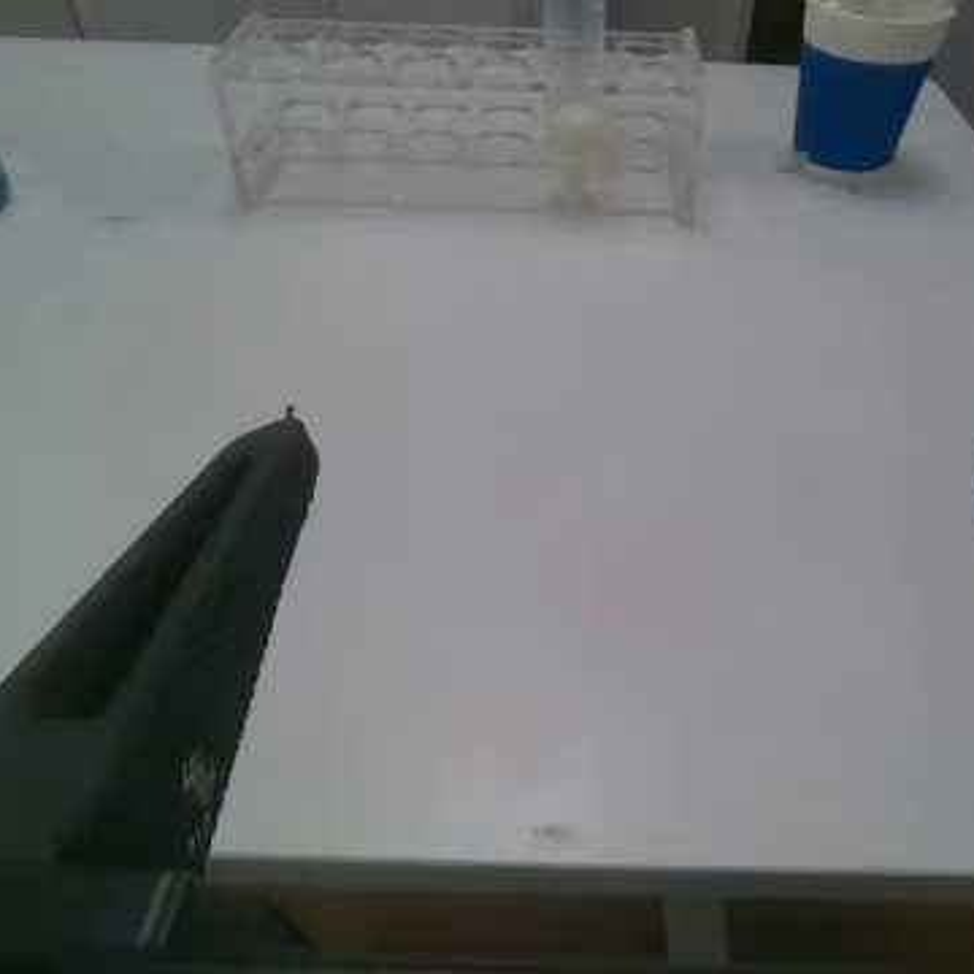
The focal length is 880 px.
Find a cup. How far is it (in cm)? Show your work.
Pixel: (872, 39)
Opposite edges: (802, 80), (918, 91)
Size in pixels = √((918 − 802)² + (91 − 80)²) = 117 px
Actual size ≈ 6.2 cm
Depth = focal length × actual size / size in pixels = 880 × 6.2 / 117 = 46.6 cm
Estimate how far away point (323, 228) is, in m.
0.45
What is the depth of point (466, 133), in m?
0.47
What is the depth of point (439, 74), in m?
0.45
